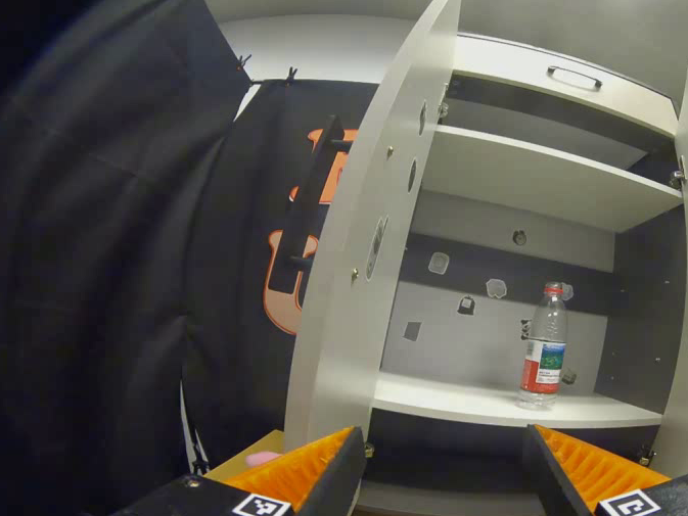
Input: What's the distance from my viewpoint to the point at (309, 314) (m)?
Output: about 0.184 m
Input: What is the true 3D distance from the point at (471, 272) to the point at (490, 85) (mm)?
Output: about 471 mm
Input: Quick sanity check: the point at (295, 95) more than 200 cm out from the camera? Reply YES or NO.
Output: NO
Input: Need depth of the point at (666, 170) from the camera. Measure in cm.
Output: about 36.6 cm
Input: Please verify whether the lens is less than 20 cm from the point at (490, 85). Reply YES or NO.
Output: NO
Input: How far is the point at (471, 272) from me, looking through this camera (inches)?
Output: about 28.1 in
